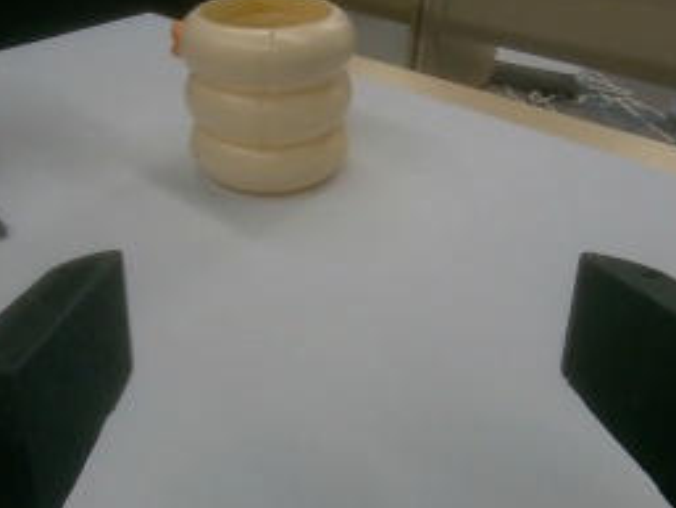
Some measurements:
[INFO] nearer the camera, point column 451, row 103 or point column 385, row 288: point column 385, row 288
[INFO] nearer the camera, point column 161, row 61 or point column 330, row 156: point column 330, row 156
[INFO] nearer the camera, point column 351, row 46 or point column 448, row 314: point column 448, row 314
